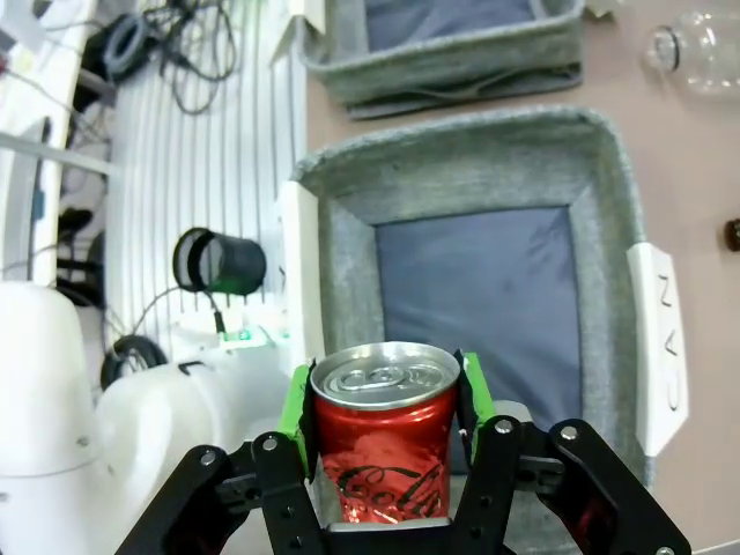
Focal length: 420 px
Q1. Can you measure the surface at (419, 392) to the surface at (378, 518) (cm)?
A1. roughly 4.8 centimetres

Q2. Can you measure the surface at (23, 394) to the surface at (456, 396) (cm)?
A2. roughly 20.5 centimetres

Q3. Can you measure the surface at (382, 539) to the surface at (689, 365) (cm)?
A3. roughly 29.9 centimetres

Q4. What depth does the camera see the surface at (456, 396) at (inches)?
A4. 5.4 inches.

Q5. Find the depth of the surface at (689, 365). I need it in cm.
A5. The surface at (689, 365) sits about 24.8 centimetres away.

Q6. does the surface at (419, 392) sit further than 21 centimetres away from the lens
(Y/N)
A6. N

